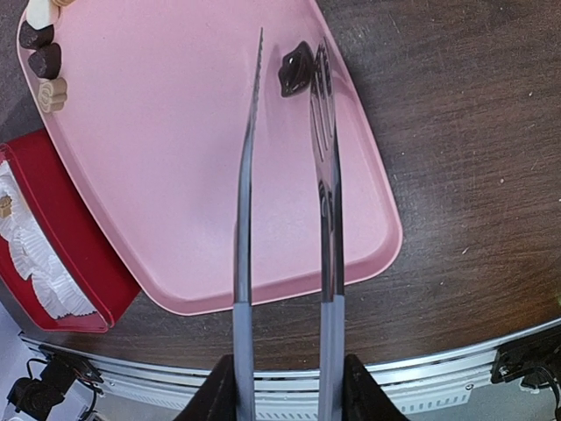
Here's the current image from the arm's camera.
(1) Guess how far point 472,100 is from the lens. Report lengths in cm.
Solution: roughly 14.3 cm
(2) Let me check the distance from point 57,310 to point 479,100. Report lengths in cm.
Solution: roughly 45.8 cm
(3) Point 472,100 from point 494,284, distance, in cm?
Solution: roughly 14.8 cm
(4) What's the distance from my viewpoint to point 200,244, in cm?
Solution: roughly 22.0 cm
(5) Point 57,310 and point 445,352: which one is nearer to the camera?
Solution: point 445,352
